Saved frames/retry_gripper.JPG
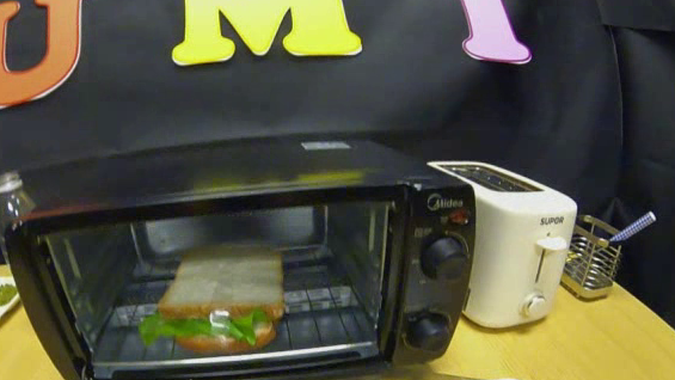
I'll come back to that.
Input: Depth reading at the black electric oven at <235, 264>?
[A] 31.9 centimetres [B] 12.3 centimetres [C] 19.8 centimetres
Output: [A] 31.9 centimetres
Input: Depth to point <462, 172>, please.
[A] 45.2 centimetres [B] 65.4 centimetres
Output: [A] 45.2 centimetres
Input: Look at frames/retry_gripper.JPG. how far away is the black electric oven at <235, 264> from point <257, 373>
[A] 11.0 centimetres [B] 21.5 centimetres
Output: [A] 11.0 centimetres
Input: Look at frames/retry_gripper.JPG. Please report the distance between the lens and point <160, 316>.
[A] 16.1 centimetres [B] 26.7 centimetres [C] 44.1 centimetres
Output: [B] 26.7 centimetres
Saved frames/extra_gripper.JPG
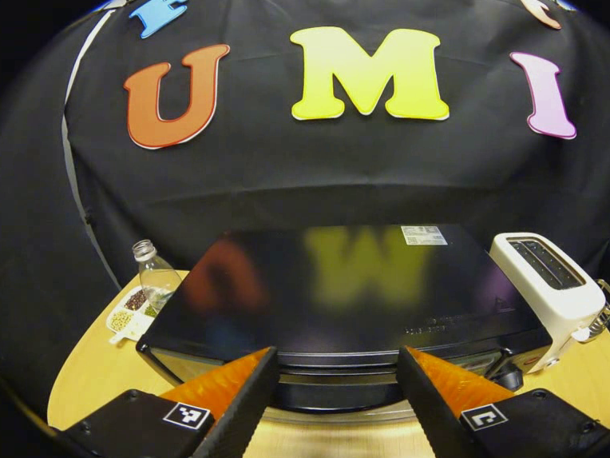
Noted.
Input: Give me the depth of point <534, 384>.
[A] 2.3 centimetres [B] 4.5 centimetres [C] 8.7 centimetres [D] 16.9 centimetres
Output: [D] 16.9 centimetres
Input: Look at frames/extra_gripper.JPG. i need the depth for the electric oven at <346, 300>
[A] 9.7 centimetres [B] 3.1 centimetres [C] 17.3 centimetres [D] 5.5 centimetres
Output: [C] 17.3 centimetres
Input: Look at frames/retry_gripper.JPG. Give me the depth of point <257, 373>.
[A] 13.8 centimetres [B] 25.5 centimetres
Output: [B] 25.5 centimetres
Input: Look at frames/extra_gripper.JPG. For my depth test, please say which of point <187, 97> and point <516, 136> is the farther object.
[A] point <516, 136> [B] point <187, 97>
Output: [B] point <187, 97>
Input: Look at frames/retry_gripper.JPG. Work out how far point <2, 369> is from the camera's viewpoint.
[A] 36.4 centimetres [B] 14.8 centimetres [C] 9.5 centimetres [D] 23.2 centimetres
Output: [D] 23.2 centimetres
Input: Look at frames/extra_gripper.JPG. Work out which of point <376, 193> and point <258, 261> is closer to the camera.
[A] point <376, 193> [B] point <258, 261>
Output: [B] point <258, 261>
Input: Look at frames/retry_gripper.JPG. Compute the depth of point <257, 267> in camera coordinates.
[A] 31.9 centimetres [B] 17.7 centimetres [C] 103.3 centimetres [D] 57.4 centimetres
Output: [A] 31.9 centimetres
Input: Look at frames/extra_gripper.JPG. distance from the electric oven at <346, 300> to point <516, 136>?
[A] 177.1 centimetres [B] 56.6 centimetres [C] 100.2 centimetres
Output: [B] 56.6 centimetres
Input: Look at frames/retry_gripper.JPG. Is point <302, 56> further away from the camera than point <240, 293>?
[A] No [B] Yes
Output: [B] Yes
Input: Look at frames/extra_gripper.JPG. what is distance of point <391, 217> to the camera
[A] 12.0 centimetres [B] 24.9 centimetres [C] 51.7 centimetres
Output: [C] 51.7 centimetres
